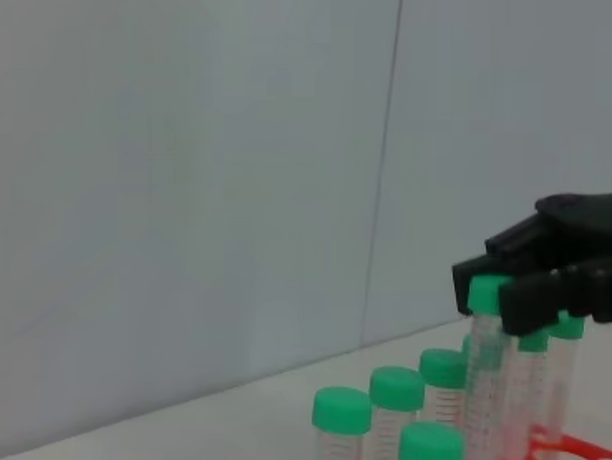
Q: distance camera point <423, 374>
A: 0.415 m
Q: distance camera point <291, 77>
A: 0.652 m
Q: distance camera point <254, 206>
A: 0.653 m
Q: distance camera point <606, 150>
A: 0.976 m
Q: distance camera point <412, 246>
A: 0.787 m
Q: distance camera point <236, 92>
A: 0.620 m
